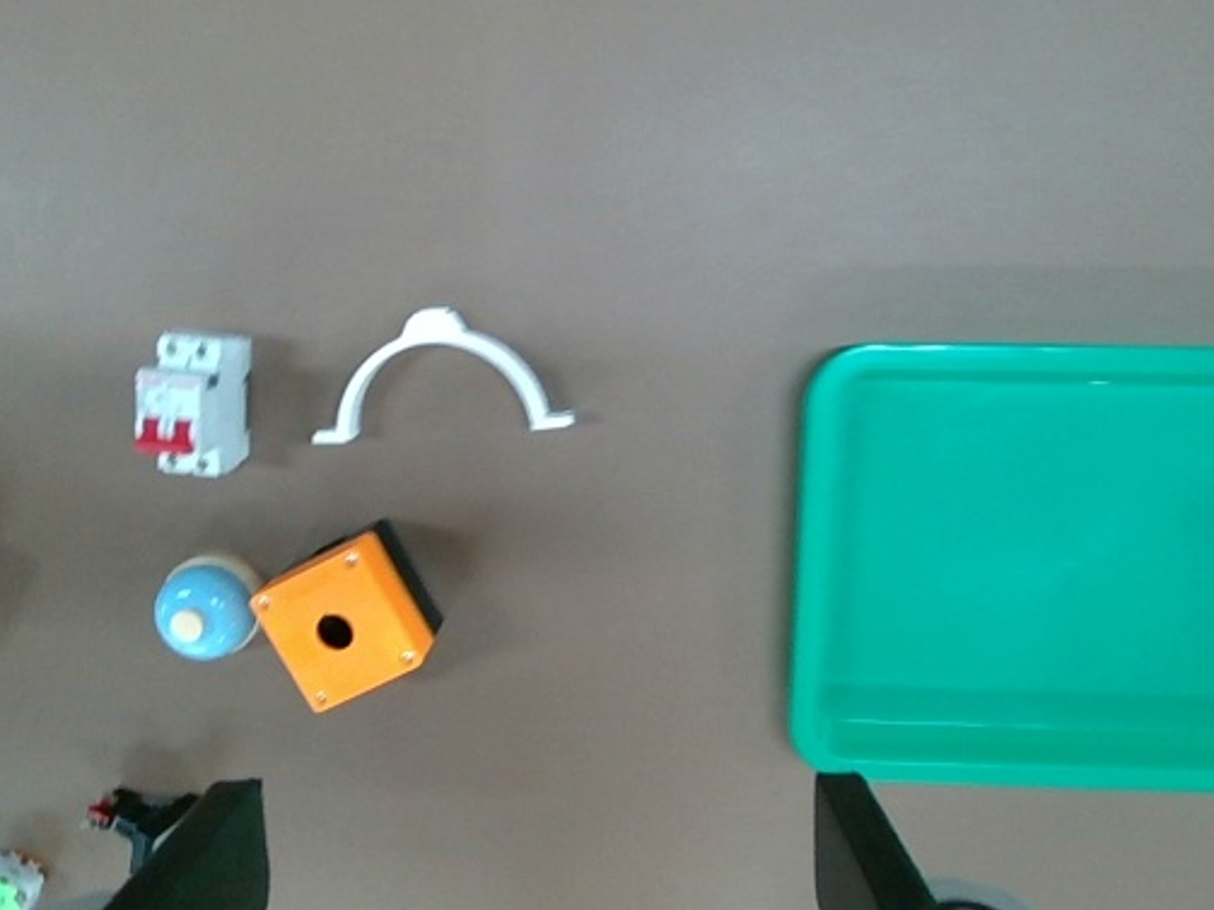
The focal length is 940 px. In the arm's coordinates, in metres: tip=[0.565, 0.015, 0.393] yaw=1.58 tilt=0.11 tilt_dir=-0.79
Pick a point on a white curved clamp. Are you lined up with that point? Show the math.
White curved clamp: pixel (433, 327)
Spot straight below the gripper: (629, 424)
Gap right in the image: about -0.111 m
Gap up in the image: about 0.059 m
Image right, in the arm's axes = (cos(yaw), sin(yaw)) = (cos(1.58), sin(1.58)) = (-0.009, 1.000)
Image up, in the arm's axes = (-sin(yaw), cos(yaw)) = (-1.000, -0.009)
Move = gap right * image right + gap up * image up = -0.111 * (-0.009, 1.000) + 0.059 * (-1.000, -0.009) = (-0.058, -0.112) m
New position = tip + move = (0.565, 0.015) + (-0.058, -0.112) = (0.507, -0.097) m
Distance to move = sqrt((-0.058)^2 + (-0.112)^2) = 0.126 m
Lined up (within 0.02 m)? 0.126 >= 0.02, so no
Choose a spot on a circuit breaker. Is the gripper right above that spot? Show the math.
Circuit breaker: pixel (191, 399)
Spot straight below the gripper: (629, 424)
Gap right in the image: about -0.233 m
Gap up in the image: about 0.024 m
Image right, in the arm's axes = (cos(yaw), sin(yaw)) = (cos(1.58), sin(1.58)) = (-0.009, 1.000)
Image up, in the arm's axes = (-sin(yaw), cos(yaw)) = (-1.000, -0.009)
Move = gap right * image right + gap up * image up = -0.233 * (-0.009, 1.000) + 0.024 * (-1.000, -0.009) = (-0.022, -0.233) m
New position = tip + move = (0.565, 0.015) + (-0.022, -0.233) = (0.543, -0.218) m
Distance to move = sqrt((-0.022)^2 + (-0.233)^2) = 0.234 m
Lined up (within 0.02 m)? 0.234 >= 0.02, so no
